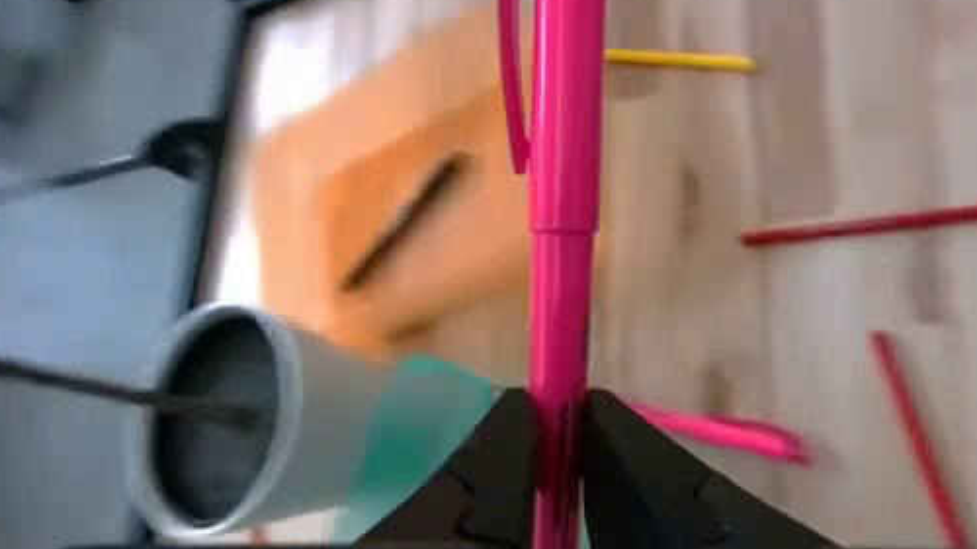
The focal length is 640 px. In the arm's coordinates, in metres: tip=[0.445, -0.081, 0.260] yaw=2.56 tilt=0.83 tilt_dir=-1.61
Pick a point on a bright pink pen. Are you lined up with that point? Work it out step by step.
Bright pink pen: pixel (565, 157)
Where the gripper would land if lowered vertically: (781, 492)
Offset right in the image ≈ 0.014 m (as if seen from straight overhead; perspective puts the point's pixel left of the landing spot)
Offset up in the image ≈ 0.034 m
Image right, in the arm's axes = (cos(yaw), sin(yaw)) = (cos(2.56), sin(2.56)) = (-0.836, 0.549)
Image up, in the arm's axes = (-sin(yaw), cos(yaw)) = (-0.549, -0.836)
Move = offset right · image right + offset up · image up = 0.014 · (-0.836, 0.549) + 0.034 · (-0.549, -0.836) = (-0.030, -0.021) m
New position = tip + move = (0.445, -0.081) + (-0.030, -0.021) = (0.415, -0.102) m
Length of the move = √((-0.030)² + (-0.021)²) = 0.037 m
Lined up (within 0.02 m)? 0.037 ≥ 0.02, so no
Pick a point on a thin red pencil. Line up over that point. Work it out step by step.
Thin red pencil: pixel (882, 342)
Where the gripper would land if lowered vertically: (781, 492)
Offset right in the image ≈ 0.059 m
Offset up in the image ≈ 0.071 m
Image right, in the arm's axes = (cos(yaw), sin(yaw)) = (cos(2.56), sin(2.56)) = (-0.836, 0.549)
Image up, in the arm's axes = (-sin(yaw), cos(yaw)) = (-0.549, -0.836)
Move = offset right · image right + offset up · image up = 0.059 · (-0.836, 0.549) + 0.071 · (-0.549, -0.836) = (-0.088, -0.027) m
New position = tip + move = (0.445, -0.081) + (-0.088, -0.027) = (0.357, -0.108) m
Length of the move = √((-0.088)² + (-0.027)²) = 0.092 m
Lined up already (within 0.02 m)? 0.092 ≥ 0.02, so no
